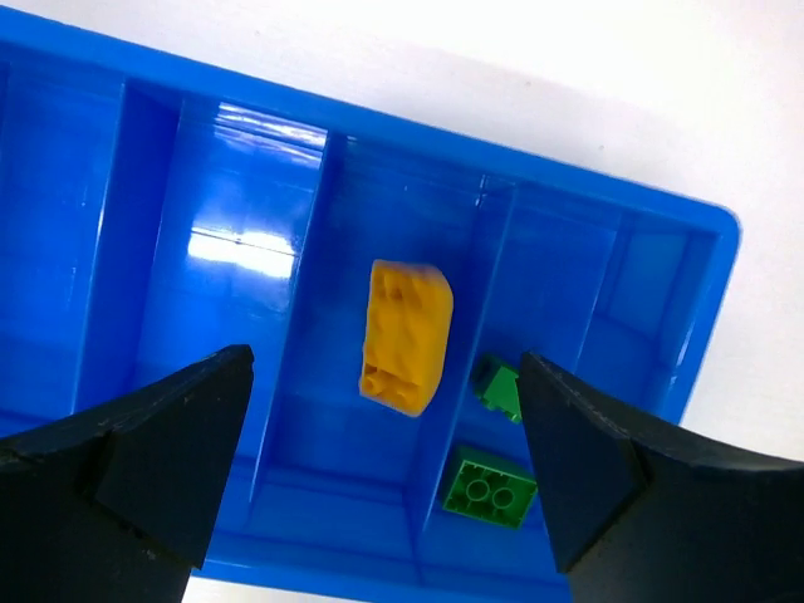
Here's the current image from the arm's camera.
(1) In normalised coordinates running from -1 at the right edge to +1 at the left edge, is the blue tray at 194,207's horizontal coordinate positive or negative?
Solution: positive
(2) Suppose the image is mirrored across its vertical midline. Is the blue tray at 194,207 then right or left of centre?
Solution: right
